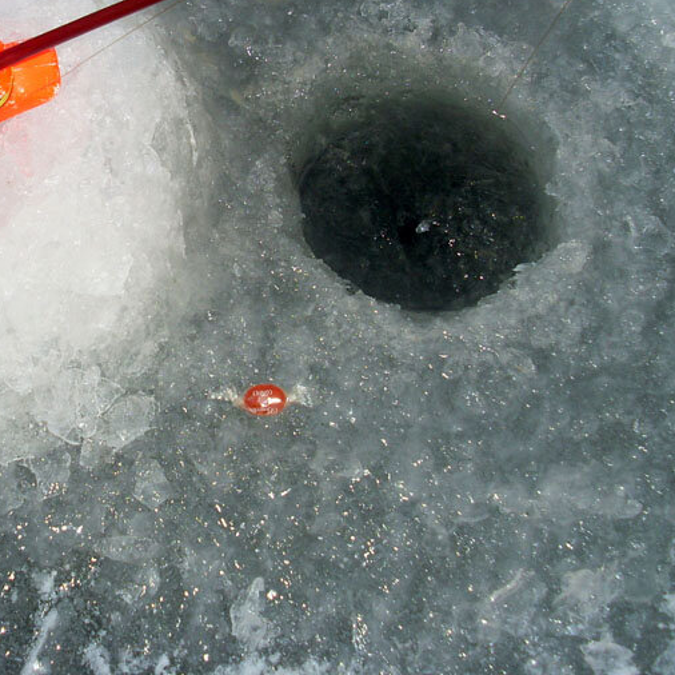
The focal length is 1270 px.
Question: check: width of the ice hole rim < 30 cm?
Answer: yes

